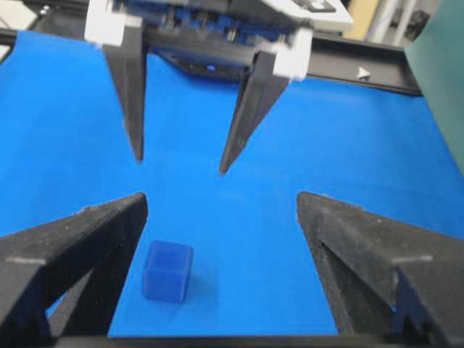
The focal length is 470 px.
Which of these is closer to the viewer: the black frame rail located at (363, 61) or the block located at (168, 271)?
The block
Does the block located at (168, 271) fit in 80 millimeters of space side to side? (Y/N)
Y
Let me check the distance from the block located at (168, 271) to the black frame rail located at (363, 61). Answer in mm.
594 millimeters
